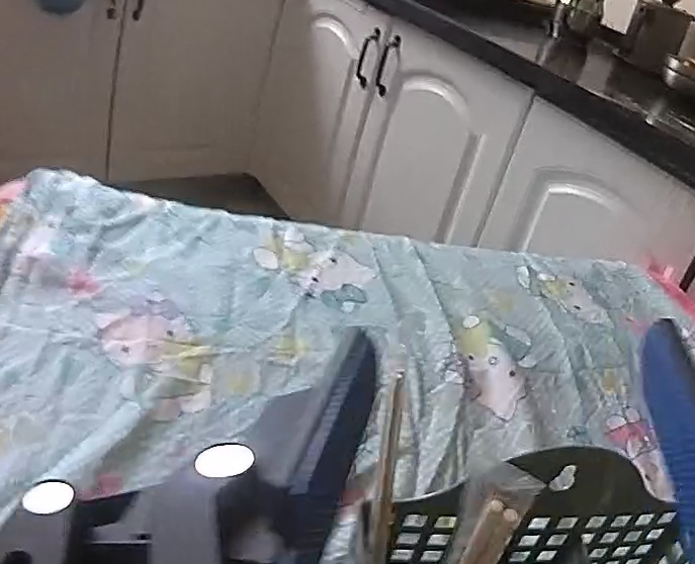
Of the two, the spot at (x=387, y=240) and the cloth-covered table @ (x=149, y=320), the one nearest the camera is the cloth-covered table @ (x=149, y=320).
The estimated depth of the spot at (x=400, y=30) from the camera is 112.6 centimetres.
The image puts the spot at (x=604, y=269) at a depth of 71.1 centimetres.
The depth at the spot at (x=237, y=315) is 51.2 centimetres.
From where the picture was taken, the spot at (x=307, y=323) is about 52.4 centimetres away.
